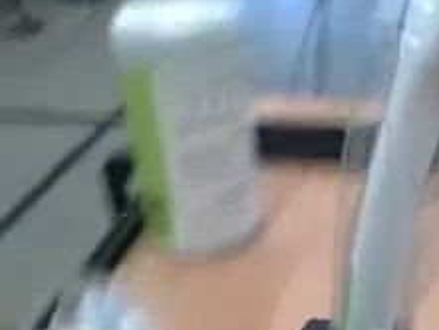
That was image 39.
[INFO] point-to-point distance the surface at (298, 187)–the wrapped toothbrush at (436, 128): 60.7 centimetres
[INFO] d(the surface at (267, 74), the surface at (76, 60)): 116.8 centimetres
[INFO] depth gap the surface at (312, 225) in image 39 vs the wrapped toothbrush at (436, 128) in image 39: 54.0 centimetres
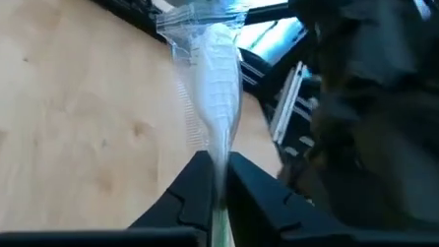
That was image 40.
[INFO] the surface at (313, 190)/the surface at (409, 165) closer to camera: the surface at (409, 165)
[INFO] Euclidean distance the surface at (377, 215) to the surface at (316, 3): 13.7 centimetres
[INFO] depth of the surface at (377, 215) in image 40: 14.9 centimetres
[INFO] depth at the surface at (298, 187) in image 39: 68.2 centimetres
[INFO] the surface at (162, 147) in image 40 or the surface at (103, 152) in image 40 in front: the surface at (103, 152) in image 40
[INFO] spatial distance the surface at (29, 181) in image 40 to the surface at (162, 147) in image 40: 14.7 centimetres
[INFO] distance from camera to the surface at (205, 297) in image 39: 54.3 centimetres
